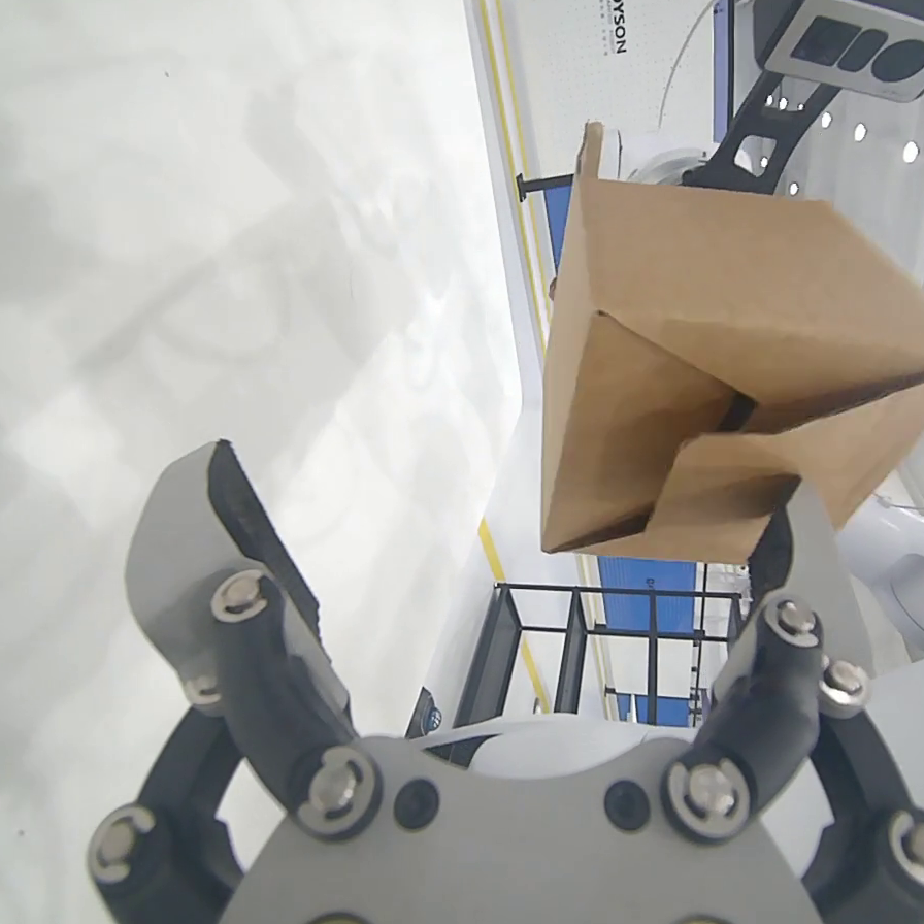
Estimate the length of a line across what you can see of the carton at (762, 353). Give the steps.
Physical span ≈ 10.6 cm
Endpoints: (724, 561), (791, 200)
Span in the image = √((791 − 724)² + (561 − 200)²) = 367 px
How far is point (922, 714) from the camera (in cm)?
35.5
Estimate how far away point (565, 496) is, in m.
0.128
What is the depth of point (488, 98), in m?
2.459
